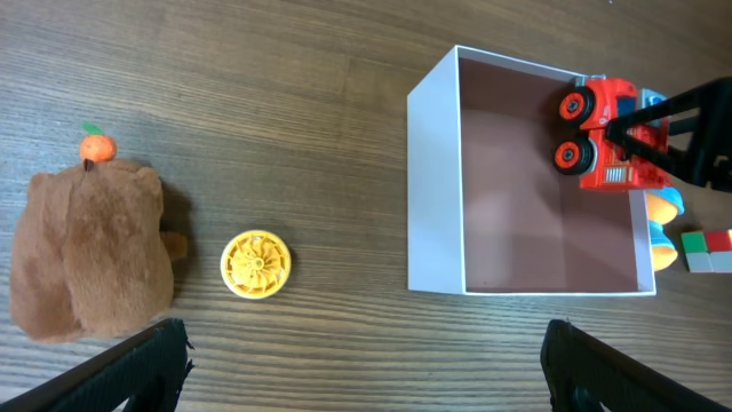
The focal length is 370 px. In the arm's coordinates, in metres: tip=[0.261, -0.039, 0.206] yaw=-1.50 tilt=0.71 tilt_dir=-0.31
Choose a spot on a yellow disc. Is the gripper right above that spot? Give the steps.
Yellow disc: pixel (255, 256)
Spot straight below the gripper: (282, 297)
Offset right in the image ≈ -0.024 m
Offset up in the image ≈ 0.031 m
Image right, in the arm's axes = (cos(yaw), sin(yaw)) = (cos(-1.50), sin(-1.50)) = (0.071, -0.997)
Image up, in the arm's axes = (-sin(yaw), cos(yaw)) = (0.997, 0.071)
Move = offset right × image right + offset up × image up = -0.024 × (0.071, -0.997) + 0.031 × (0.997, 0.071) = (0.029, 0.026) m
Goal = tip + move = (0.261, -0.039) + (0.029, 0.026) = (0.290, -0.013) m
Length of the move = √(0.029² + 0.026²) = 0.039 m
Lined up (within 0.02 m)? 0.039 ≥ 0.02, so no
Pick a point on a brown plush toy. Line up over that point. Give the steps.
Brown plush toy: pixel (95, 252)
Spot straight below the gripper: (282, 297)
Offset right in the image ≈ -0.108 m
Offset up in the image ≈ 0.028 m
Image right, in the arm's axes = (cos(yaw), sin(yaw)) = (cos(-1.50), sin(-1.50)) = (0.071, -0.997)
Image up, in the arm's axes = (-sin(yaw), cos(yaw)) = (0.997, 0.071)
Move = offset right × image right + offset up × image up = -0.108 × (0.071, -0.997) + 0.028 × (0.997, 0.071) = (0.020, 0.110) m
Goal = tip + move = (0.261, -0.039) + (0.020, 0.110) = (0.281, 0.071) m
Length of the move = √(0.020² + 0.110²) = 0.112 m
Lined up to begin with (within 0.02 m)? 0.112 ≥ 0.02, so no
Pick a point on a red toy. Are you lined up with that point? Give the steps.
Red toy: pixel (603, 97)
Spot straight below the gripper: (282, 297)
Offset right in the image ≈ 0.246 m
Offset up in the image ≈ 0.166 m
Image right, in the arm's axes = (cos(yaw), sin(yaw)) = (cos(-1.50), sin(-1.50)) = (0.071, -0.997)
Image up, in the arm's axes = (-sin(yaw), cos(yaw)) = (0.997, 0.071)
Move = offset right × image right + offset up × image up = 0.246 × (0.071, -0.997) + 0.166 × (0.997, 0.071) = (0.183, -0.233) m
Goal = tip + move = (0.261, -0.039) + (0.183, -0.233) = (0.444, -0.272) m
Length of the move = √(0.183² + (-0.233)²) = 0.296 m
Lined up (within 0.02 m)? 0.296 ≥ 0.02, so no
